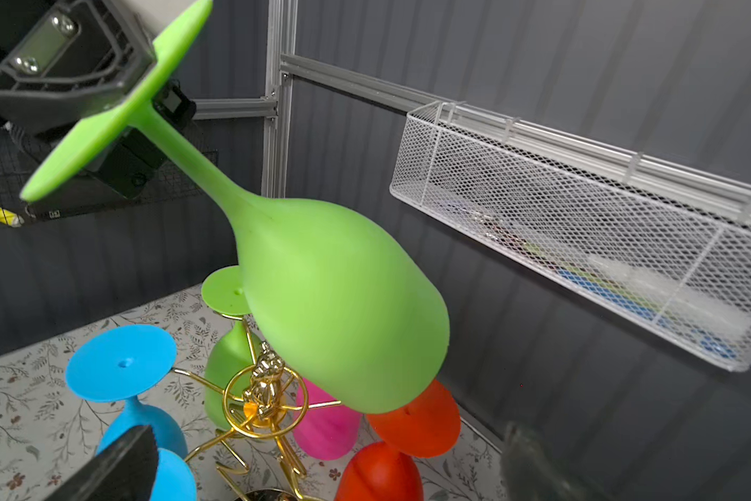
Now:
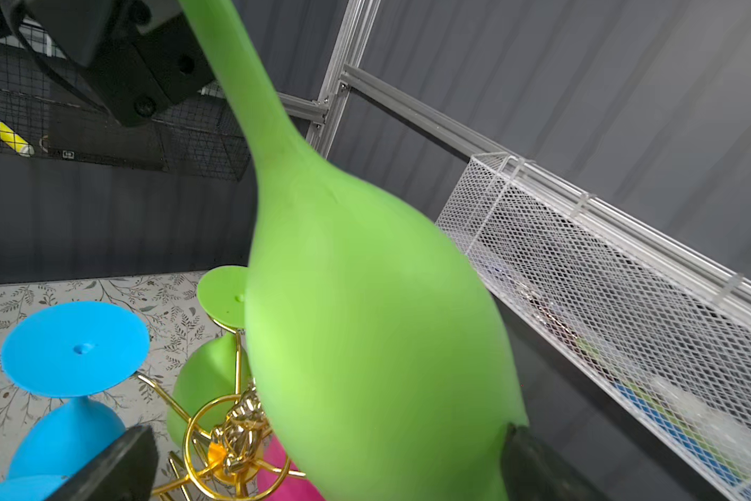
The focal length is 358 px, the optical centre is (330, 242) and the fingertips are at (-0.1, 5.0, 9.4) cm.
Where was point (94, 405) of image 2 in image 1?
[146, 408]
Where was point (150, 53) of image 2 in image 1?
[132, 143]
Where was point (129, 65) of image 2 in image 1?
[121, 157]
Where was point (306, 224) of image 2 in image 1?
[269, 241]
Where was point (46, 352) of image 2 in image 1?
[98, 372]
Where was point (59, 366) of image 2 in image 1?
[112, 379]
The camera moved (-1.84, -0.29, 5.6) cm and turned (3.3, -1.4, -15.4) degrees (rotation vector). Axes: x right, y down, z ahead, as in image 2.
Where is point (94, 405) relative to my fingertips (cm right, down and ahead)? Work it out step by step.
Same point in image 1: (146, 408)
Lens distortion: small, but non-square pixels can throw off triangulation
Estimated depth ≈ 26.0 cm
Right of the camera ≈ -17.2 cm
Down from the camera ≈ 11.1 cm
From the fingertips = (right, down, depth) − fingertips = (-17.2, 11.1, 26.0) − (-0.1, 5.0, 9.4) = (-17.1, 6.1, 16.6) cm
Between the fingers? no
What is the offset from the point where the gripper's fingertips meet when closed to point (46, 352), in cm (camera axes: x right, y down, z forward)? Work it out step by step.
Same point in image 1: (98, 372)
Lens distortion: small, but non-square pixels can throw off triangulation
Estimated depth ≈ 21.3 cm
Right of the camera ≈ -16.9 cm
Down from the camera ≈ 6.1 cm
From the fingertips = (right, down, depth) − fingertips = (-16.9, 6.1, 21.3) − (-0.1, 5.0, 9.4) = (-16.8, 1.1, 11.9) cm
Between the fingers? no
